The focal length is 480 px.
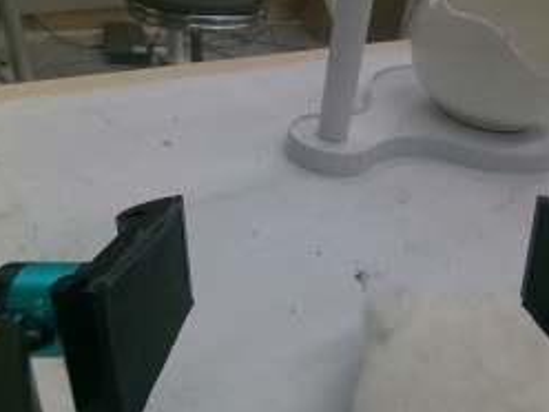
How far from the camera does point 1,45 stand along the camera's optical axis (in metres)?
1.942

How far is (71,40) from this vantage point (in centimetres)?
217.6

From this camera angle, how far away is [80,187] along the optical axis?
260 millimetres

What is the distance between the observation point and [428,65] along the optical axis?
333 millimetres

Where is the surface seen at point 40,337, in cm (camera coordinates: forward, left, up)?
(7.7, 3.6, -2.1)

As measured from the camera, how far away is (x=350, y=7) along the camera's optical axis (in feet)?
0.861

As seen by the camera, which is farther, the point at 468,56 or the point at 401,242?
the point at 468,56

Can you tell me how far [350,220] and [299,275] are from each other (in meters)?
0.055

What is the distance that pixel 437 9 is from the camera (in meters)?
0.313

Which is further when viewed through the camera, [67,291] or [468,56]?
[468,56]

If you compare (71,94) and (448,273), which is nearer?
(448,273)

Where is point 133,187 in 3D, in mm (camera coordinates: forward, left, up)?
(265, 75, 10)

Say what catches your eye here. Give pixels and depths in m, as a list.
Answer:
- white plush toy (474,397): 0.168 m

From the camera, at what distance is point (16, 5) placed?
1.552 metres

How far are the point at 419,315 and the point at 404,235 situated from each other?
0.196ft

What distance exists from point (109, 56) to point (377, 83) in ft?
6.094

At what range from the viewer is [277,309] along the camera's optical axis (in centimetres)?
20.0

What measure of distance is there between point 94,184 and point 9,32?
1.591 metres
